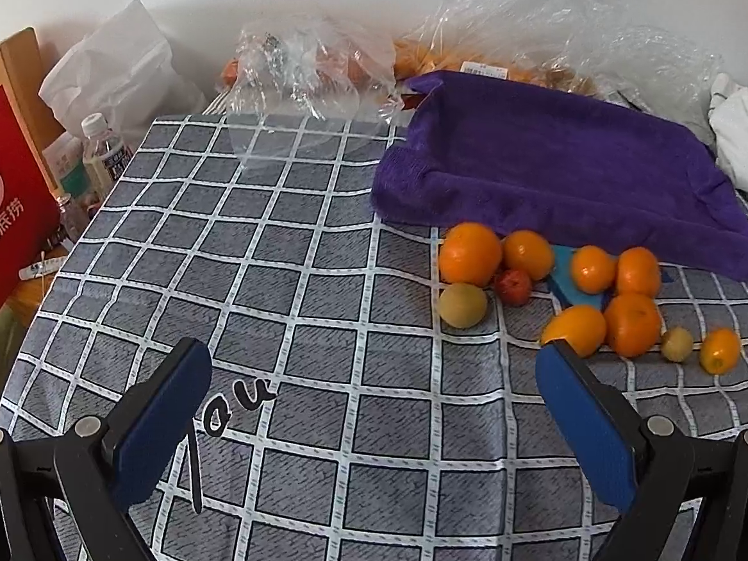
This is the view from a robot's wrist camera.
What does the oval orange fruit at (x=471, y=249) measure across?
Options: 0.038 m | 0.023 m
0.038 m
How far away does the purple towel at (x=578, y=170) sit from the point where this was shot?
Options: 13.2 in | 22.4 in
13.2 in
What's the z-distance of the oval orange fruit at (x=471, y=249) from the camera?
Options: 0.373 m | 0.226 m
0.226 m
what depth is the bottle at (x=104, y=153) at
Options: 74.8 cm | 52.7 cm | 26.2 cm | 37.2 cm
37.2 cm
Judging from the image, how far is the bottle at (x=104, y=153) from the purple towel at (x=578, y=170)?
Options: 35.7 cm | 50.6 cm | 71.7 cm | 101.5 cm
50.6 cm
